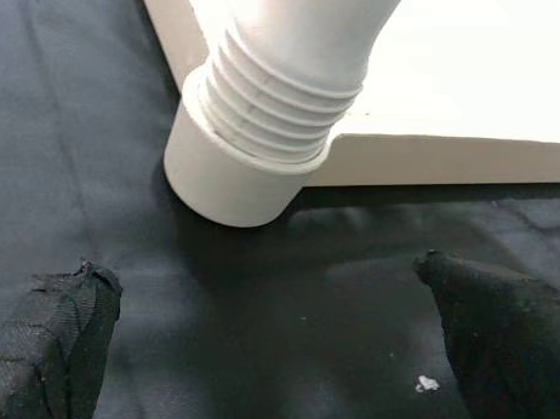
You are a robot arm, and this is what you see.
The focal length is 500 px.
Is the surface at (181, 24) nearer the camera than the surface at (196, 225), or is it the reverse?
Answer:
the surface at (196, 225)
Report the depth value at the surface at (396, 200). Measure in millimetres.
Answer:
264 mm
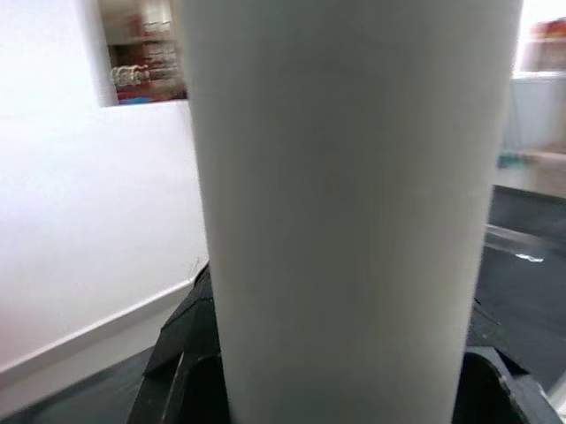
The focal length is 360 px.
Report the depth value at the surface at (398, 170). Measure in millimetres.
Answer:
44 mm
